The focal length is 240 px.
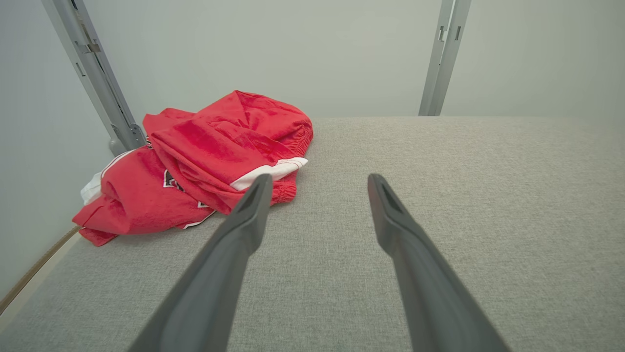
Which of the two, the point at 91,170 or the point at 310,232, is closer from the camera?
the point at 310,232

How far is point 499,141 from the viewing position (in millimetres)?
370

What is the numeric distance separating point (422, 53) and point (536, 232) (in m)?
0.61

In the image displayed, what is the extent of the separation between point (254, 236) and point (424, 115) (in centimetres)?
82.7

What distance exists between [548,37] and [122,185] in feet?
3.36

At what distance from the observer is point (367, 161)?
13.04 inches

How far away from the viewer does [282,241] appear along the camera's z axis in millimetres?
235

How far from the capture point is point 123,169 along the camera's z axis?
242 mm

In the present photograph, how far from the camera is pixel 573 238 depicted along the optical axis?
218 millimetres

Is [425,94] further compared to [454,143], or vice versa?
[425,94]

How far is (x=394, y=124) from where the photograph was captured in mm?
439

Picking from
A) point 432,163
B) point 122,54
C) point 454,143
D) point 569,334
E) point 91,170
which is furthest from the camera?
point 122,54

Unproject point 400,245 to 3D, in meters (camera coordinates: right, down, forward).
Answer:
(0.028, 0.024, 0.074)

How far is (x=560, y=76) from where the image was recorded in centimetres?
69.1

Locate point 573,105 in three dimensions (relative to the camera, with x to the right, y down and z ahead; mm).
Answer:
(864, -207, 740)

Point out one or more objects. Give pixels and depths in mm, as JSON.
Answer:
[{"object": "garment", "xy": [204, 162], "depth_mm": 250}]

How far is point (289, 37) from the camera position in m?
0.66

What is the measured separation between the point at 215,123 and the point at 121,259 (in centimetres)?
17.6
